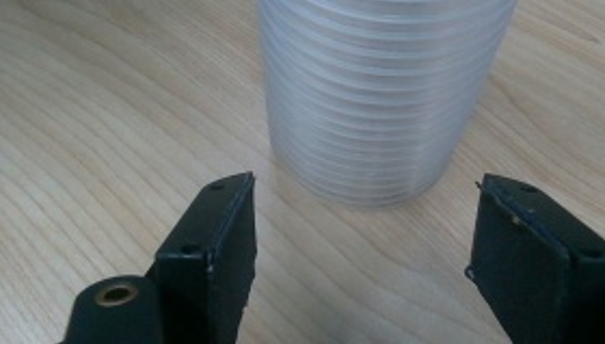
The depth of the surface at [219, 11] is 22.8 cm.
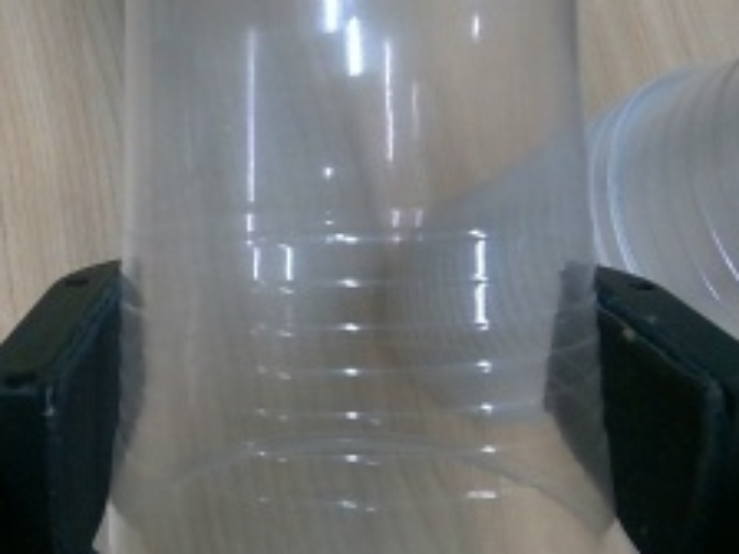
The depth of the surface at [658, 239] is 13.9 cm.
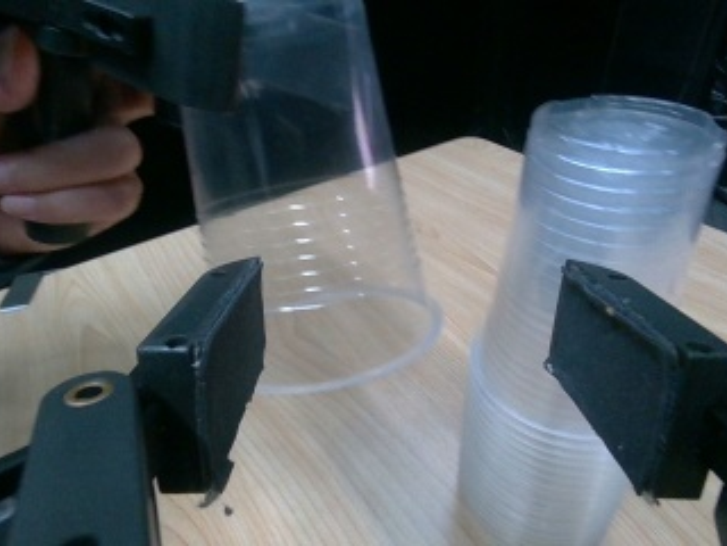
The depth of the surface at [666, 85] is 122.6 cm.
